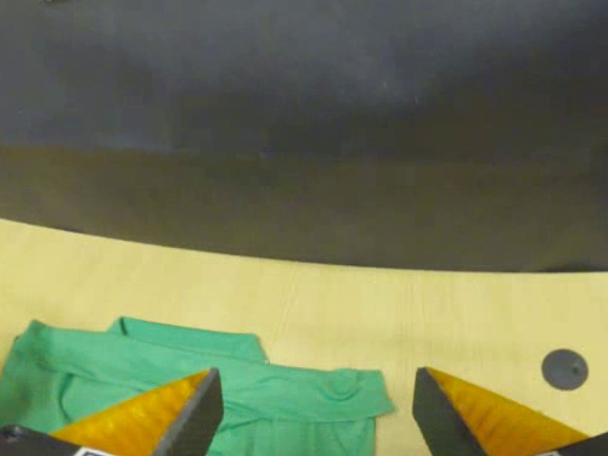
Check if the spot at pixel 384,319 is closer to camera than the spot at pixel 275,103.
No

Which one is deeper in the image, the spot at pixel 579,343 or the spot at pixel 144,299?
That's the spot at pixel 144,299.

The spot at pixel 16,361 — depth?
About 318 millimeters.

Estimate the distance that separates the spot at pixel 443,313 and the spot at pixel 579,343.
Estimated: 162 millimeters.

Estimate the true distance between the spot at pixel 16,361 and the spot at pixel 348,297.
The distance is about 389 millimeters.

